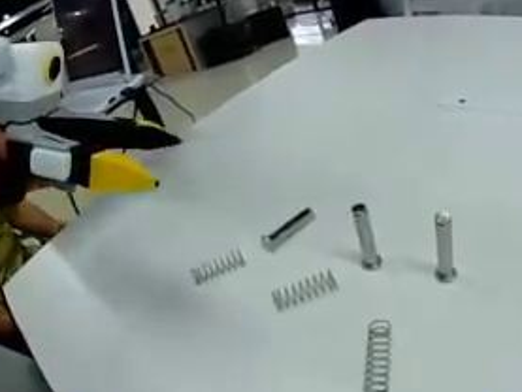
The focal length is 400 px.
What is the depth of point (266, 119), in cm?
63.8
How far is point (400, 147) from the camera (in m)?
0.45
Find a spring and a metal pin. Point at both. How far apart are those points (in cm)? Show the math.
Spring: at (323, 283), depth ≈ 32.2 cm
Metal pin: at (370, 255), depth ≈ 31.2 cm
Gap in the image plane ≈ 4.3 cm
Depth gap = 32.2 - 31.2 = 1.0 cm
Distance = √(gap in the image plane² + depth gap²) = √(4.3² + 1.0²) = 4.4 cm
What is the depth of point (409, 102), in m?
0.54
